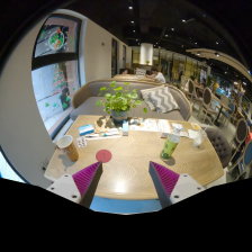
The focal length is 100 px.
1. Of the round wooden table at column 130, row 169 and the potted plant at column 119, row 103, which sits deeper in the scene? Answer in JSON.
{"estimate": "potted plant"}
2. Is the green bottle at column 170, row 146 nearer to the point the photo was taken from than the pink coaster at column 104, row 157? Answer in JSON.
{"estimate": true}
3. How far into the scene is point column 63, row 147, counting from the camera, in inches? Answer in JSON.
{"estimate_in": 14.6}
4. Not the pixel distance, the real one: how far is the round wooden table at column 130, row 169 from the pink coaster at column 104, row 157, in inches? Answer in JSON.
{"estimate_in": 6.1}
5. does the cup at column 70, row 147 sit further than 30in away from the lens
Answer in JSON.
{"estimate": false}
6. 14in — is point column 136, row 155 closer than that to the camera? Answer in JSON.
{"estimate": false}
